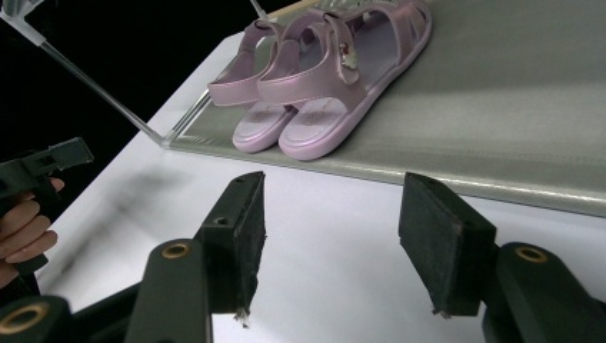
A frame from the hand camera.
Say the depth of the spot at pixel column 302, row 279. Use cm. 17.1
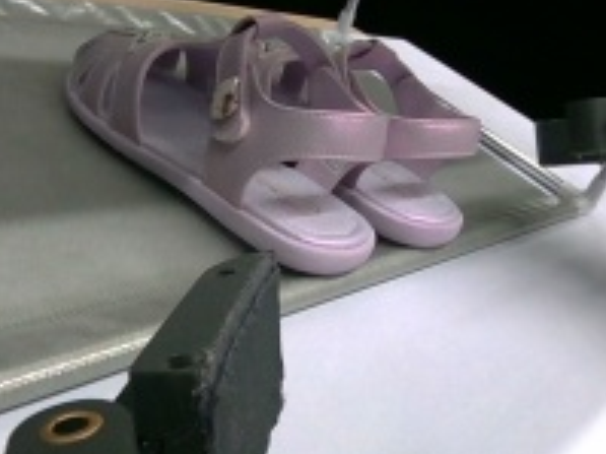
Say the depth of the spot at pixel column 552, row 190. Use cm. 44.7
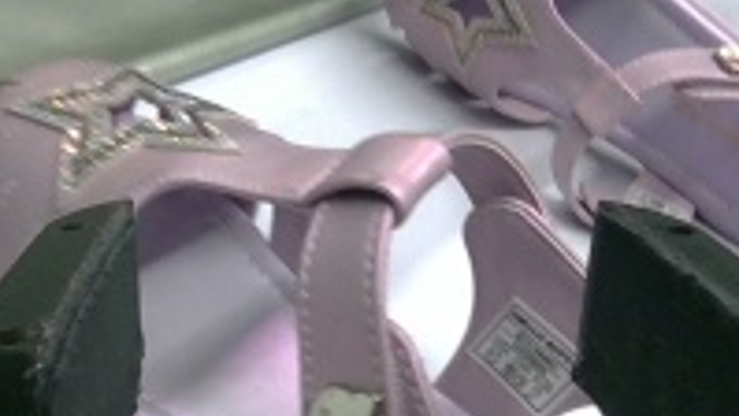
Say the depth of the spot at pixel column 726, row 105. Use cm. 25.7
